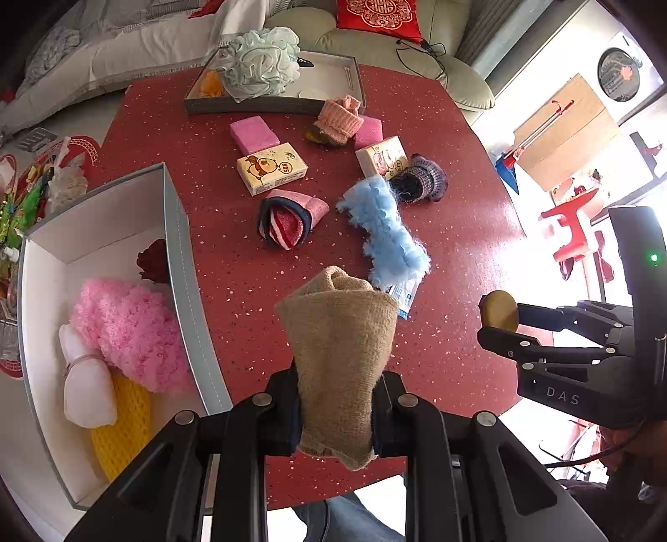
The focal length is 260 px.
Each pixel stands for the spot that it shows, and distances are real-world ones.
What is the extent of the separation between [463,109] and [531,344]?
1.060m

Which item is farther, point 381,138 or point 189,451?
point 381,138

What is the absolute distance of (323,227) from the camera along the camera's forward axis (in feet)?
0.989

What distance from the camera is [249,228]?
27.9cm

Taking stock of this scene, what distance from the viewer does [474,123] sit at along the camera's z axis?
1109 millimetres

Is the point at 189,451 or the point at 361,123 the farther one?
the point at 361,123

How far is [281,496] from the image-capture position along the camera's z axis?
8.19 inches

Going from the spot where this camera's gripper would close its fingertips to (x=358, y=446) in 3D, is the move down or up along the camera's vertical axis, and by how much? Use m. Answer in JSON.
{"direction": "down", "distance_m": 0.018}

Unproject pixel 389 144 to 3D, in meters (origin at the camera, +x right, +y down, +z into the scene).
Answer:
(0.075, -0.196, 0.316)

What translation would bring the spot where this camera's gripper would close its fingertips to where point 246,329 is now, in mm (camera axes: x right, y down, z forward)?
(-91, 11, 120)

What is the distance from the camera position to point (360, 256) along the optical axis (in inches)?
11.94

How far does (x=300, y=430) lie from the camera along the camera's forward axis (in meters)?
0.077

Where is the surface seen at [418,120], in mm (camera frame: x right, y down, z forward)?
(163, -326, 416)

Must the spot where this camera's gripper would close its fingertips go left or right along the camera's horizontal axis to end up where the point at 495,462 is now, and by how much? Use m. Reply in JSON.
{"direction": "right", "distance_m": 0.041}

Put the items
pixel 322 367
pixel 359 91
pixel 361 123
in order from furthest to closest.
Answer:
1. pixel 359 91
2. pixel 361 123
3. pixel 322 367

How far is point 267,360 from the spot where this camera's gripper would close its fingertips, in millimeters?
143

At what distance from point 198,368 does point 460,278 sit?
334 mm

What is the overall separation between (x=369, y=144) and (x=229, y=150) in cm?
19.9

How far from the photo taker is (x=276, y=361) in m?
0.250

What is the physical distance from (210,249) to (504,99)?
1575 mm

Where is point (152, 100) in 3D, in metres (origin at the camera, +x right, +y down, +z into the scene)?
(-0.340, -0.343, 0.289)

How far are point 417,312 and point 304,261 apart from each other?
14.9cm

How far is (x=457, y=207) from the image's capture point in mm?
371

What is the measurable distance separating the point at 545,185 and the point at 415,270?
2167 mm

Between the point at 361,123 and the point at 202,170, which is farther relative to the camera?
the point at 361,123

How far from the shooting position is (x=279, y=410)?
0.075 meters

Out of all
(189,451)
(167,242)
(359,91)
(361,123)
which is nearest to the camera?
(189,451)
